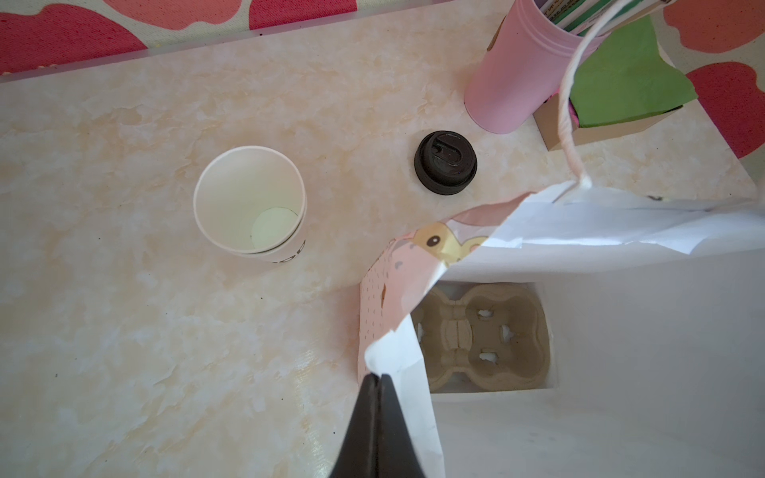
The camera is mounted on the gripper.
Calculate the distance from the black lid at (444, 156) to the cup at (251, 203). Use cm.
25.4 centimeters.
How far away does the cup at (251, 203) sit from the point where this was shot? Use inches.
11.5 inches.
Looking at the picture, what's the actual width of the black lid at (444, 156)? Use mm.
86 millimeters.
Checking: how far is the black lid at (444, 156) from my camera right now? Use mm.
372 millimeters.
